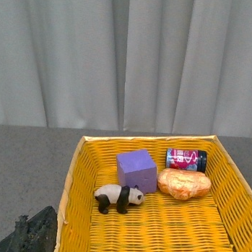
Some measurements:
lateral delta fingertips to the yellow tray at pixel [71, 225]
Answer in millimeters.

Left 112 millimeters.

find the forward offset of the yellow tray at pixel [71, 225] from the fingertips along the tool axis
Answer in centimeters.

Approximately 21.8 centimeters.

